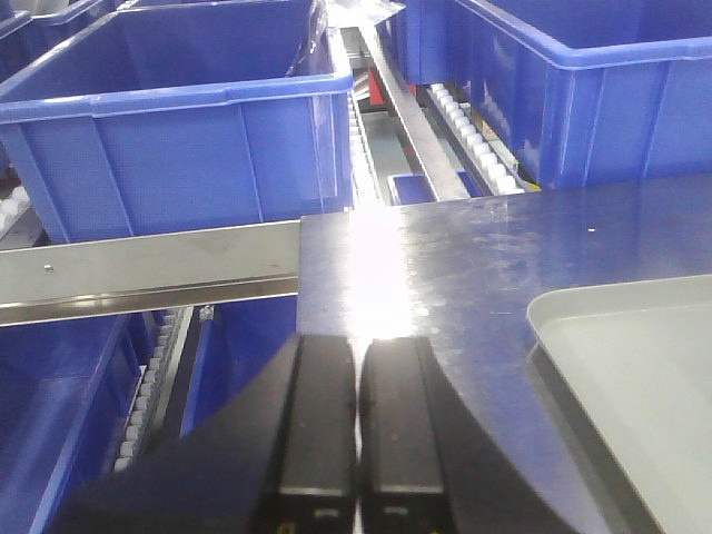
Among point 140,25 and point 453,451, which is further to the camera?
point 140,25

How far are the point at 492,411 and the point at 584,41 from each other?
726 millimetres

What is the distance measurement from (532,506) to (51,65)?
2.255 ft

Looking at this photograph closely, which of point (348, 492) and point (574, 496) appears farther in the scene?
point (574, 496)

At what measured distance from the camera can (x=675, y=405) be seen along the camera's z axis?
29.0cm

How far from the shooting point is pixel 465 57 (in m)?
0.823

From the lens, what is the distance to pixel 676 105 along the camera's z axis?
1.812 ft

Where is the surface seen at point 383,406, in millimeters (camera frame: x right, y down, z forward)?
(7, 29, 95)

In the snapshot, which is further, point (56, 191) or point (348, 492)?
point (56, 191)

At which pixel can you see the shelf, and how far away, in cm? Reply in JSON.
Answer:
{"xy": [145, 267], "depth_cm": 60.8}

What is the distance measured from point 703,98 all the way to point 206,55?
657mm

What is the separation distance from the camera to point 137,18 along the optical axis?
82.0 cm

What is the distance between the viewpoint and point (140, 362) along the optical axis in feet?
4.051

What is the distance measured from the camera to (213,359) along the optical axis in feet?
3.436

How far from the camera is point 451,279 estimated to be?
16.97 inches

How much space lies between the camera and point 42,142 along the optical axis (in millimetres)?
520

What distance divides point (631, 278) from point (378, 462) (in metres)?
0.393

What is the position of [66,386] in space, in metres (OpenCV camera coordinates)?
(-0.599, 0.314, 1.200)
